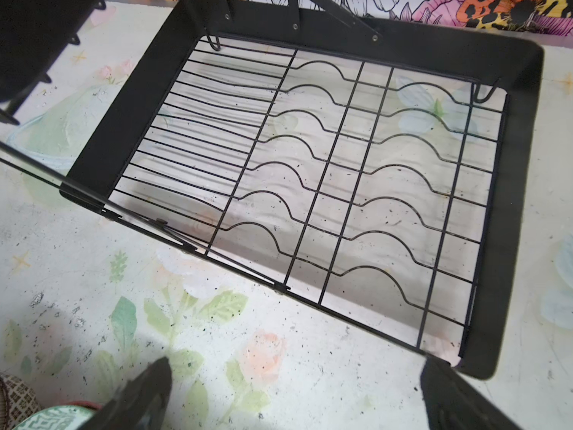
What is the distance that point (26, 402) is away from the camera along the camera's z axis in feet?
0.80

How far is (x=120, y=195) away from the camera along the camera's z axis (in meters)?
0.34

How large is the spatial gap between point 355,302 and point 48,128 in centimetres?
50.4

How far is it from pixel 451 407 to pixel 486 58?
0.32 metres

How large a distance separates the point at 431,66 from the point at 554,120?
14.6 centimetres

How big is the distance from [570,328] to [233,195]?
346 millimetres

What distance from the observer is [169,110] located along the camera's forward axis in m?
0.37

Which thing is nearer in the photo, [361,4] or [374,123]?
[374,123]

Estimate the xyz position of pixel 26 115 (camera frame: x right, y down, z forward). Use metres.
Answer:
(-0.412, -0.147, 0.431)

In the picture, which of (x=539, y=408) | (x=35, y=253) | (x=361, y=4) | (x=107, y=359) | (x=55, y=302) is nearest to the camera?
(x=539, y=408)

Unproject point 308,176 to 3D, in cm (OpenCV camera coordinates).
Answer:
(2.6, -3.9, 28.9)

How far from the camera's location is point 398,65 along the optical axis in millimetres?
298

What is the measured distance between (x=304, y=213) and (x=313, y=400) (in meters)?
0.17

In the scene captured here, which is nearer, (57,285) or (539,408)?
(539,408)

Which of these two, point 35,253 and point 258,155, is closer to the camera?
point 258,155

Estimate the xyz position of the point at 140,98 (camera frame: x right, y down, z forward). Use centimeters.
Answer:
(-17.8, -13.2, 32.8)

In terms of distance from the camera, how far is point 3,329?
0.31 metres

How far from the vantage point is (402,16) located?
0.38m

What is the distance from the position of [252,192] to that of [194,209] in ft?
0.24

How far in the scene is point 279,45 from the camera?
343 mm

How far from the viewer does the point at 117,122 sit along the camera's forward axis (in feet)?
1.01

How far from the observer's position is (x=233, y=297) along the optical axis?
274 millimetres

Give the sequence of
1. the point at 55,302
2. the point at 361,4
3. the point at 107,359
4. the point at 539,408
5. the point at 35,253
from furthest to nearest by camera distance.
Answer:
the point at 361,4 > the point at 35,253 > the point at 55,302 > the point at 107,359 > the point at 539,408
